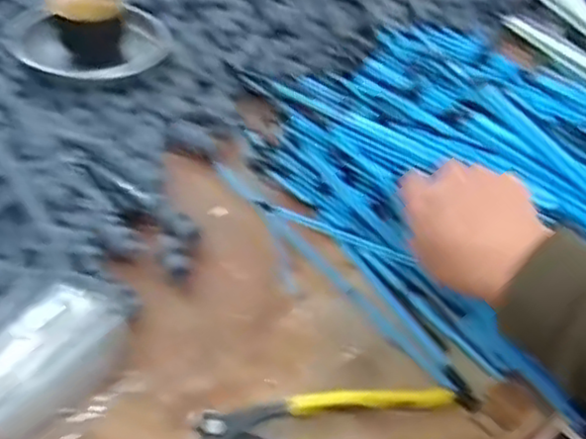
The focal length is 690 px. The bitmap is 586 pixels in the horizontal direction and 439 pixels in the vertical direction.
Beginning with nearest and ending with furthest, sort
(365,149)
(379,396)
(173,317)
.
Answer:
(379,396), (173,317), (365,149)

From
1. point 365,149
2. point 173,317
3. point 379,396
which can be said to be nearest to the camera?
point 379,396

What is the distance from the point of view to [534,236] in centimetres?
39.5

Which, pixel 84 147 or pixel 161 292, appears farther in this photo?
pixel 84 147

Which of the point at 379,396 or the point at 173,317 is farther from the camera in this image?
the point at 173,317

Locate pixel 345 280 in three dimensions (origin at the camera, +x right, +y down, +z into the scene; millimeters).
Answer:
(39, 46, 507)

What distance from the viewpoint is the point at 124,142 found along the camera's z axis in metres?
0.596

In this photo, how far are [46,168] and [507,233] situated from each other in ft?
1.148

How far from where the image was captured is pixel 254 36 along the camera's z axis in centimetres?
67.7

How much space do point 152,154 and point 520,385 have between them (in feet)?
1.140

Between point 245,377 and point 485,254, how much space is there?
17.4cm

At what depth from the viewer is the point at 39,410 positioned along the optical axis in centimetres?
42.1

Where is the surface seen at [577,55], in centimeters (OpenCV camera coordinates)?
(27.2, -15.4, 67.1)

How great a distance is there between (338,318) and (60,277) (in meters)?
0.193

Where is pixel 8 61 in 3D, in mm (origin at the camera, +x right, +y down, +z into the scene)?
(-252, -137, 638)

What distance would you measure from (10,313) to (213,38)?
1.109 ft

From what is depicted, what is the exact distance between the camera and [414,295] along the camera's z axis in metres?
0.491

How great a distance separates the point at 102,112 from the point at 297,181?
19.0 cm

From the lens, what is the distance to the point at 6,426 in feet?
1.350

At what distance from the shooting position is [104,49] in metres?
0.668

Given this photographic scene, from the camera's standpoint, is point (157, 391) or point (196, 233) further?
point (196, 233)

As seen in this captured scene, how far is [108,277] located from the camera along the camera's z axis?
0.487 metres

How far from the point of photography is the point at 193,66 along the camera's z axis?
25.63 inches
